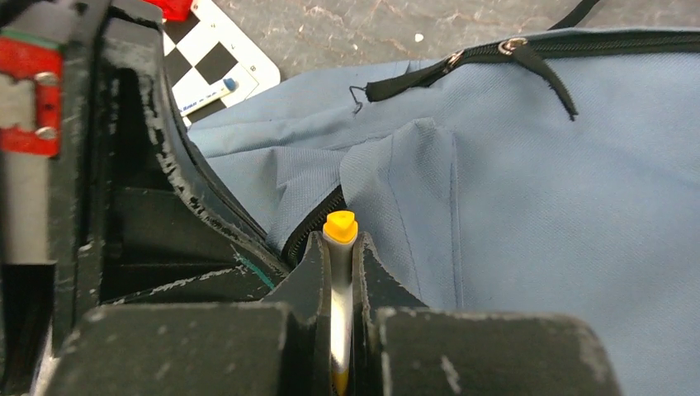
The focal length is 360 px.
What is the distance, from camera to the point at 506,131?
17.9 cm

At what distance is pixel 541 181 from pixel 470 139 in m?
0.040

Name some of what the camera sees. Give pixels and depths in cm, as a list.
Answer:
- blue-capped pen (206, 94): 34.1 cm
- orange cap (340, 227): 12.7 cm

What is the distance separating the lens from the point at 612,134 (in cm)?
16.9

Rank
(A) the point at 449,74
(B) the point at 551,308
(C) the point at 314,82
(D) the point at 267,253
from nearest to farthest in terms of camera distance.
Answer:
(D) the point at 267,253 → (B) the point at 551,308 → (A) the point at 449,74 → (C) the point at 314,82

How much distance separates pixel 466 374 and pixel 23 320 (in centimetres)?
11.8

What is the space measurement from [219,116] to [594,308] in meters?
0.254

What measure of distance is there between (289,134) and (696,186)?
8.19 inches

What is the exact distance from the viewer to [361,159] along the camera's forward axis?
0.155 metres

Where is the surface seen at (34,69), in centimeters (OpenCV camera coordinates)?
(-5.4, -2.2, 6.0)

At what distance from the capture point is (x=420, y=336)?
0.107 ft

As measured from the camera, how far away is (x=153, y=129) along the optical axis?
8.3cm

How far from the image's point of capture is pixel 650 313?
0.157 m

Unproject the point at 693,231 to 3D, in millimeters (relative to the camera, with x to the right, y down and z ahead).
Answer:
(153, 14, 157)

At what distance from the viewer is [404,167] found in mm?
161

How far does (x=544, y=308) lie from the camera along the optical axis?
0.552ft

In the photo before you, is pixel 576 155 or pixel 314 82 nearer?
pixel 576 155
